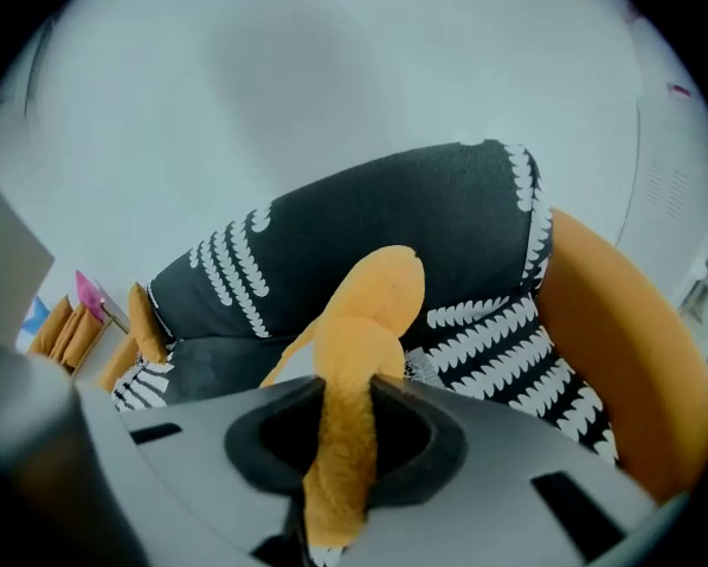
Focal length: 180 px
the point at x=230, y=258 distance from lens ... 34 cm
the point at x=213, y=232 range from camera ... 36 cm
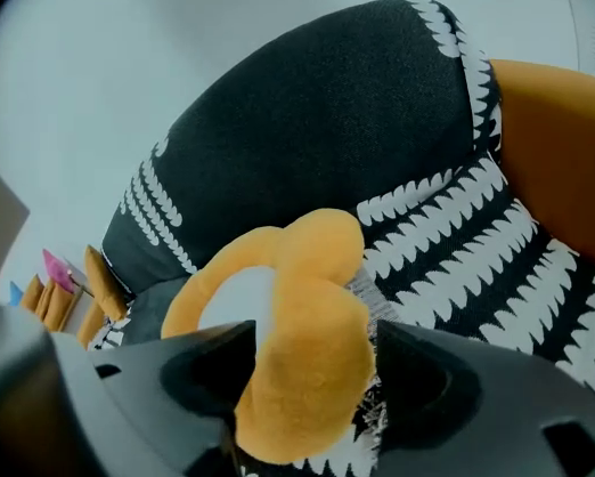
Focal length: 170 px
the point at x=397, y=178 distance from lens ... 19 cm
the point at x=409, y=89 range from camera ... 13 cm
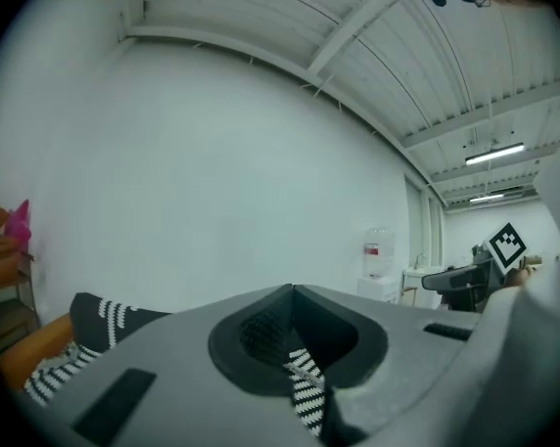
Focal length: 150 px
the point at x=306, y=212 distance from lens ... 106 cm
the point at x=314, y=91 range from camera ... 122 cm
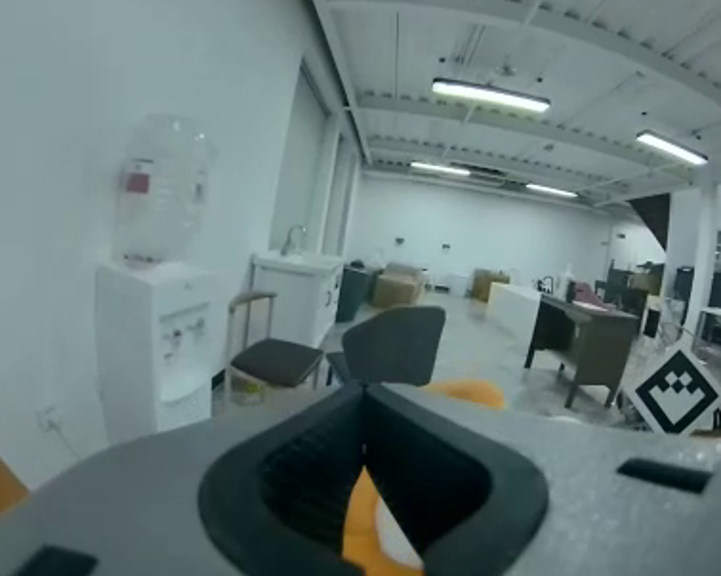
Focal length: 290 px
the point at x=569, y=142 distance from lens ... 301 cm
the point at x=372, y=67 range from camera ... 249 cm
